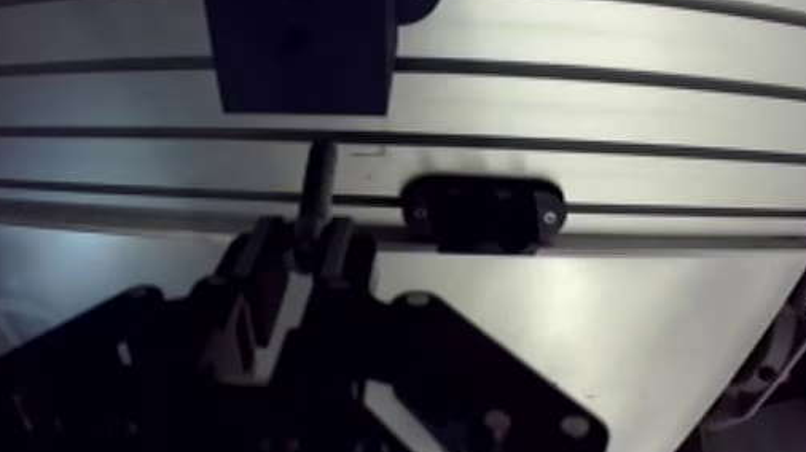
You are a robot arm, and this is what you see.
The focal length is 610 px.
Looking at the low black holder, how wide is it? From the image, the width of the low black holder is estimated at 0.047 m.
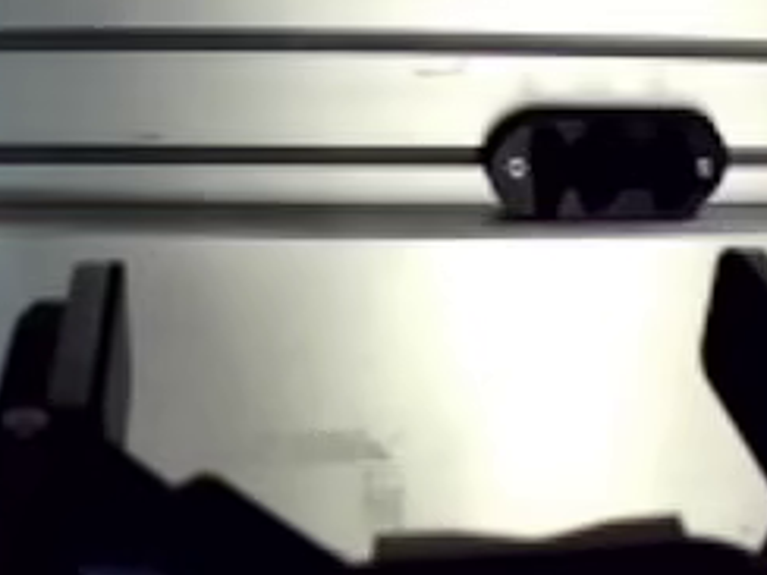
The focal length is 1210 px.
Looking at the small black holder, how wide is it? From the image, the width of the small black holder is estimated at 0.045 m.
